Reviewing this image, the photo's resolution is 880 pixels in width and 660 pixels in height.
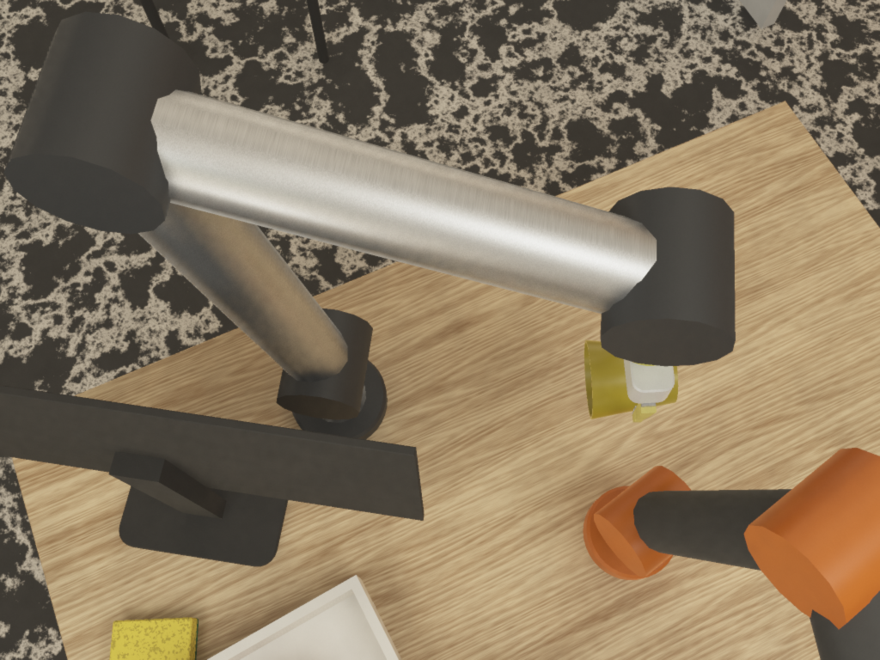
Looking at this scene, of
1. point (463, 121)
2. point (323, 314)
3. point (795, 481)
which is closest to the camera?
point (323, 314)

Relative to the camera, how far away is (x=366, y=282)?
1255mm

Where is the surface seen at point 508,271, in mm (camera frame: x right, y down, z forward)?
(51, -44, 610)

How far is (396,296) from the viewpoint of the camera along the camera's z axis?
1.25 m

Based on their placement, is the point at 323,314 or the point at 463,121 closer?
the point at 323,314

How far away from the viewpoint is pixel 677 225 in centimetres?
62.7

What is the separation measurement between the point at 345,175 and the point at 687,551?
53.2cm

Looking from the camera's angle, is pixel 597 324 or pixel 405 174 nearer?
pixel 405 174

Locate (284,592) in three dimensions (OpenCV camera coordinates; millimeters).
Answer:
(-209, 352, 1090)

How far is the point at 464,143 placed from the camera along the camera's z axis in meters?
2.10

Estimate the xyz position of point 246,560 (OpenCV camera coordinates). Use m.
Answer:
(-0.261, 0.311, 1.095)

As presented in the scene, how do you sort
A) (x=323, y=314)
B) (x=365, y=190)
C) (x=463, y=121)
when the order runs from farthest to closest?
(x=463, y=121) → (x=323, y=314) → (x=365, y=190)

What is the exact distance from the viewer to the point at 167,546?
1102 millimetres

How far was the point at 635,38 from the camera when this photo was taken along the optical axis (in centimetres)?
222.5

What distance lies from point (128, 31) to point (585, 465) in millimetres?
833

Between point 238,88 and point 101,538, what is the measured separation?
1402 mm

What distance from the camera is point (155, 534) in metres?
1.11

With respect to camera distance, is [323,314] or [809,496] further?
[323,314]

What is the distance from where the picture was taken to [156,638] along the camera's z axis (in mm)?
1038

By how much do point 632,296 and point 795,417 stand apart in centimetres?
68.5

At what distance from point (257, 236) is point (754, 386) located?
2.612 ft

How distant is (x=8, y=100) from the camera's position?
2152 mm

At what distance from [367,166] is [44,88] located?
21.7 centimetres
